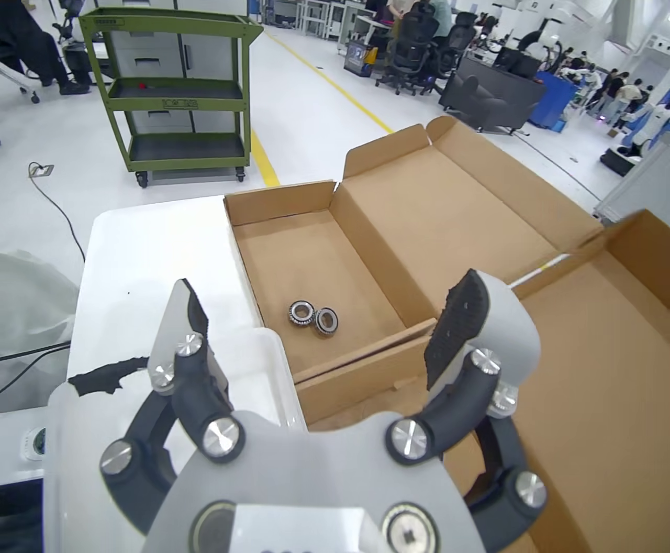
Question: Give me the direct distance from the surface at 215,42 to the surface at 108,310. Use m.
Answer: roughly 1.516 meters

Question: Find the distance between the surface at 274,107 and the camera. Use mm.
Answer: It's about 2160 millimeters away.

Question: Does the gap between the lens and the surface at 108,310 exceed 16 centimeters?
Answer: Yes

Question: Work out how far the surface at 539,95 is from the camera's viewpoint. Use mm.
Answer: Its depth is about 2560 millimeters.

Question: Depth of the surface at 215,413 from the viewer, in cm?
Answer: Depth: 6.5 centimeters.

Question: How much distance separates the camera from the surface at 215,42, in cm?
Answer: Somewhere near 121.2 centimeters.

